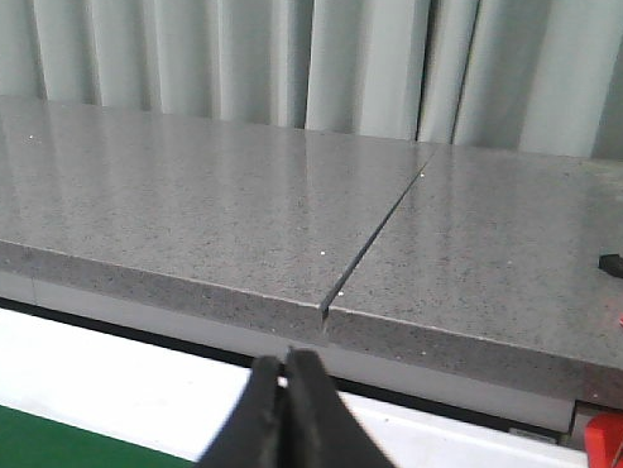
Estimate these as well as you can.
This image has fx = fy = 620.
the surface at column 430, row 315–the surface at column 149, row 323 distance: 30.4cm
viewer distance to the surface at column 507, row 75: 108.4cm
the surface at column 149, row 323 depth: 67.3cm
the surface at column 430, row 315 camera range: 56.7cm
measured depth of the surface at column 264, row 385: 10.0cm
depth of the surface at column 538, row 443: 55.9cm
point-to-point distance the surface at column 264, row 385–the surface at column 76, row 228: 68.3cm
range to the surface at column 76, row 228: 72.7cm
